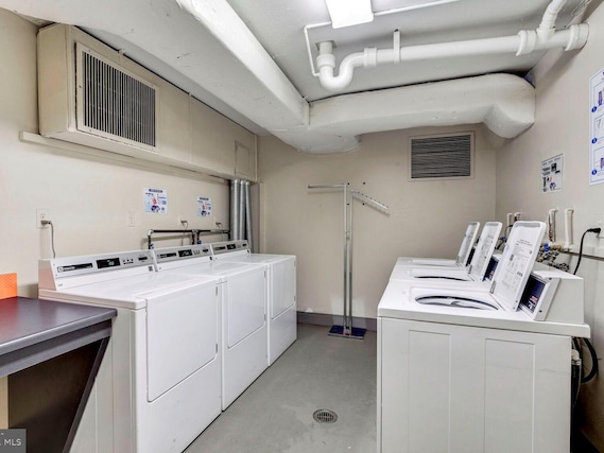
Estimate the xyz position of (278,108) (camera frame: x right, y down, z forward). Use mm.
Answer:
(-198, -979, 2461)

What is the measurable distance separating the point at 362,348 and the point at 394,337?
199cm

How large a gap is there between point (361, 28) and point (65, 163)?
84.5 inches

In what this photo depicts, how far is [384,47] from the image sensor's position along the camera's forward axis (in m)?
2.15

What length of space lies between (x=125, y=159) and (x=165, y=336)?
1.54 metres

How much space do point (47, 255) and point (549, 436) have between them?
2.75 m

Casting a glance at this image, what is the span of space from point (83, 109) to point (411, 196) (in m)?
3.21

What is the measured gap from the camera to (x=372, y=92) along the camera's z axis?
8.84ft

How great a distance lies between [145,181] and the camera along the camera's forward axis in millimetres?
2551

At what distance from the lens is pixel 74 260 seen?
5.67 feet

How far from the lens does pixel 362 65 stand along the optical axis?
6.77 feet

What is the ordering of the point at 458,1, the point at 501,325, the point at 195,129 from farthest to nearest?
1. the point at 195,129
2. the point at 458,1
3. the point at 501,325

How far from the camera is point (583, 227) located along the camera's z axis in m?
1.69

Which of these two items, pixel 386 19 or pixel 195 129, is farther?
pixel 195 129

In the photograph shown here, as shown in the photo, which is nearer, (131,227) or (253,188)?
(131,227)

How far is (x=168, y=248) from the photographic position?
95.1 inches

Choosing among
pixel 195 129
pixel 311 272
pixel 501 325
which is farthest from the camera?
pixel 311 272

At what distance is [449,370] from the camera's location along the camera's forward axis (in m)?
1.31

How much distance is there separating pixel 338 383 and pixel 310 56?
2.56 meters

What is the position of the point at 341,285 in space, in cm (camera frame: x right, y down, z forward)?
(50, 76, 383)

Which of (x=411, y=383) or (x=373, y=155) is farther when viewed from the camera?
(x=373, y=155)

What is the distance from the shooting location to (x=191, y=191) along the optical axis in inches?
123

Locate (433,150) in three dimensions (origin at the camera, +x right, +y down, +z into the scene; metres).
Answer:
(1.51, -0.88, 3.49)
